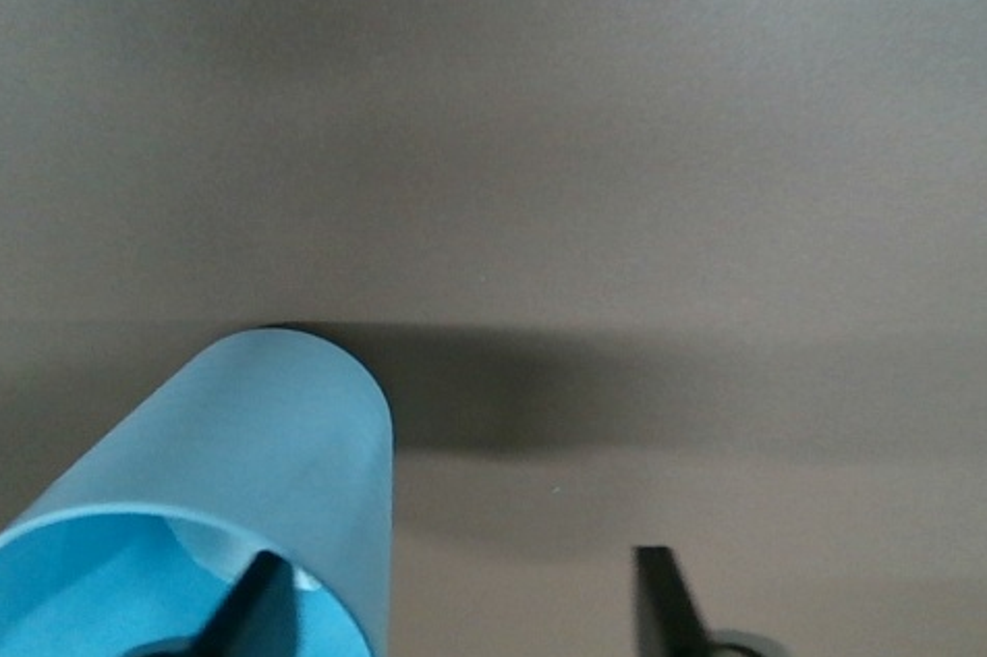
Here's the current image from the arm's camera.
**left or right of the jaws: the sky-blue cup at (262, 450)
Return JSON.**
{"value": "left"}

